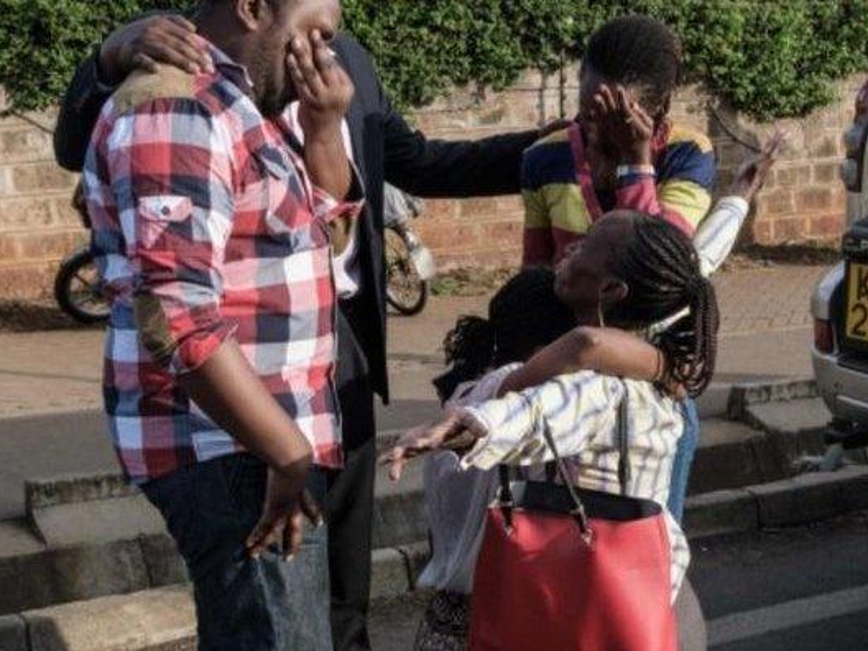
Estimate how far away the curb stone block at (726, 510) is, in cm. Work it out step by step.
Edges: (685, 521), (758, 513)
Real size ≈ 25.3 cm
Apparent size = √((758 - 685)² + (521 - 513)²) = 73 px
Focal length ≈ 1800 px
Depth = focal length · real size / apparent size = 1800 · 25.3 / 73 = 623.8 cm
